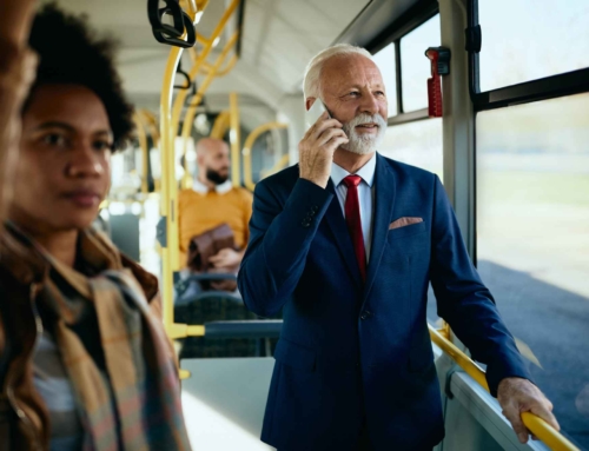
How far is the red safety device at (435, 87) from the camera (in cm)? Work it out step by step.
Opposite edges: (437, 46), (437, 117)
True size ≈ 27.6 cm
Size in pixels = 117 − 46 = 71 px
Focal length ≈ 580 px
Distance = focal length × true size ÷ size in pixels = 580 × 27.6 ÷ 71 = 225.5 cm
